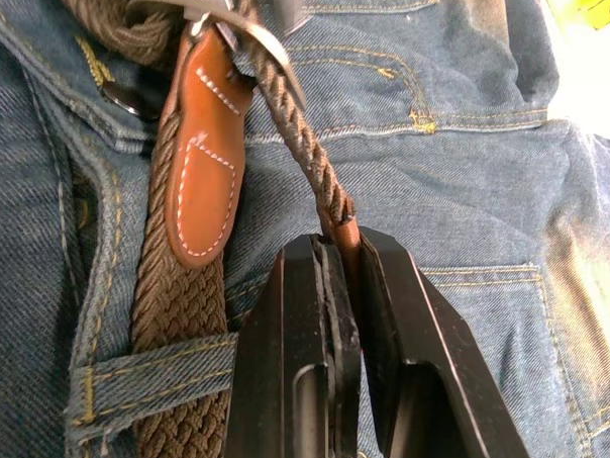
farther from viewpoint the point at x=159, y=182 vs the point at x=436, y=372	The point at x=159, y=182.
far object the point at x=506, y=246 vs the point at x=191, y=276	The point at x=506, y=246.
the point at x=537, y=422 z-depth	18 centimeters.
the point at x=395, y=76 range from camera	19 centimeters.
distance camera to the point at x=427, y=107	20 centimeters.
